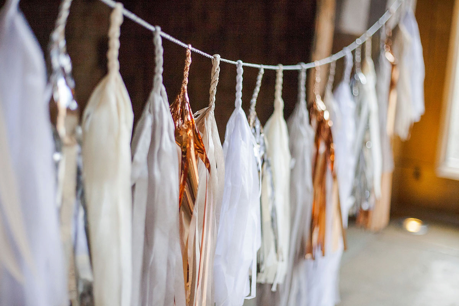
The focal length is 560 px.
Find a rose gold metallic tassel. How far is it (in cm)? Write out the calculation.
Location: (321, 178)
Edges: (316, 65), (323, 255)
Size in the image = sqrt((323 - 316)**2 + (255 - 65)**2) = 190 px
Physical size ~ 32.3 cm
Distance = focal length * physical size / size in the image = 560 * 32.3 / 190 = 95.2 cm
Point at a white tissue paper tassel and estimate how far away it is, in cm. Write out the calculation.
Location: (280, 176)
Edges: (279, 64), (282, 281)
Size in the image = sqrt((282 - 279)**2 + (281 - 64)**2) = 217 px
Physical size ~ 33.7 cm
Distance = focal length * physical size / size in the image = 560 * 33.7 / 217 = 87.0 cm
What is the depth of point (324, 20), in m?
1.089
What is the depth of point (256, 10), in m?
1.159
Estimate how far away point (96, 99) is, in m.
0.606
